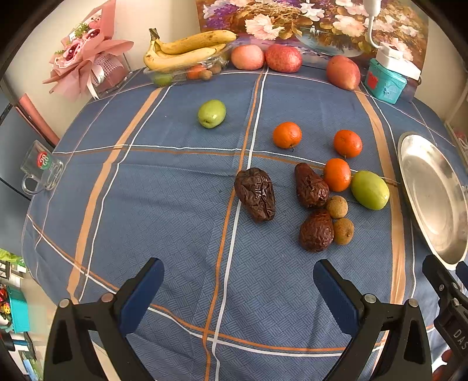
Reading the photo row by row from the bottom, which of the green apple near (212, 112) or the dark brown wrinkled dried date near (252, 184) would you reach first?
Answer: the dark brown wrinkled dried date
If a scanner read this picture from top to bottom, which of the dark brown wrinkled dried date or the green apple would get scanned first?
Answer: the green apple
